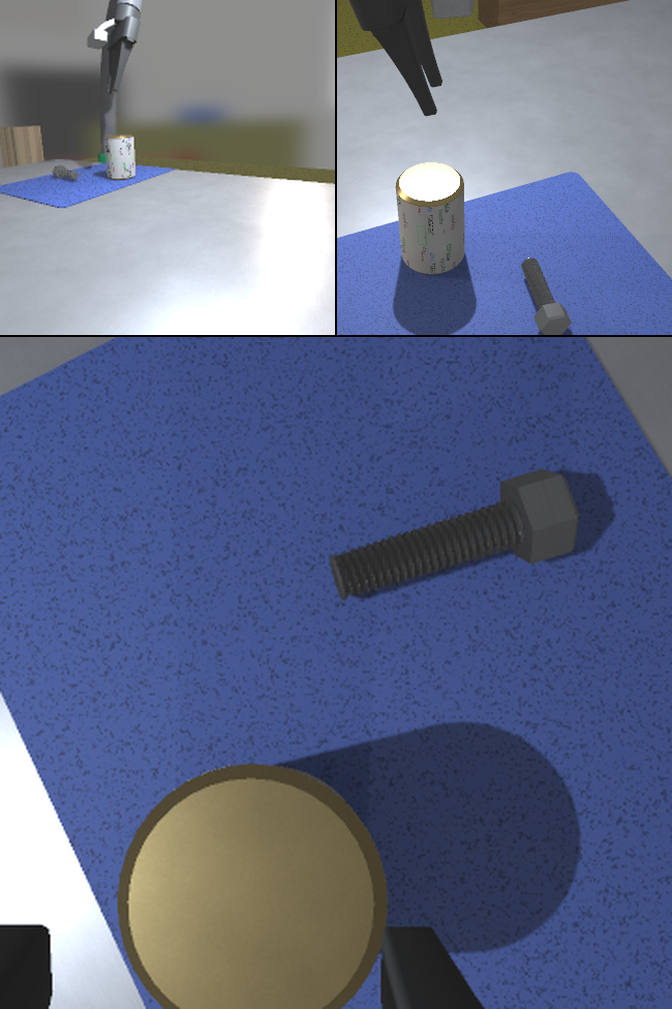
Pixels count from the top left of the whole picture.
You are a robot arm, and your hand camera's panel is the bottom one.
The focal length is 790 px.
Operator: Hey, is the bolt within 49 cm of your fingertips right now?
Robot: yep
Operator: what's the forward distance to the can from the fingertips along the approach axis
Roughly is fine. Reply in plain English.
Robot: 10 cm or so.
